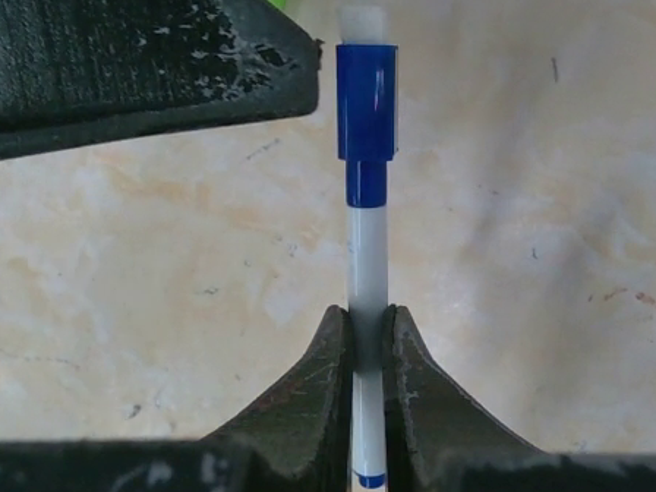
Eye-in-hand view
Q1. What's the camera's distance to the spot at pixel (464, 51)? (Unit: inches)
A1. 7.5 inches

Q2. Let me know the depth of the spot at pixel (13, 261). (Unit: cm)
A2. 28.8 centimeters

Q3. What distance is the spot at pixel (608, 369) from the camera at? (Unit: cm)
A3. 18.1 centimeters

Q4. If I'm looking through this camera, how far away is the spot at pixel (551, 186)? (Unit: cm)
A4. 18.3 centimeters

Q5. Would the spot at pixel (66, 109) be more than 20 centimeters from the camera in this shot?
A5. No

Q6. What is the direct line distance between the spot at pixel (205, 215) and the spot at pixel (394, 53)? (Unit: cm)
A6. 13.2 centimeters

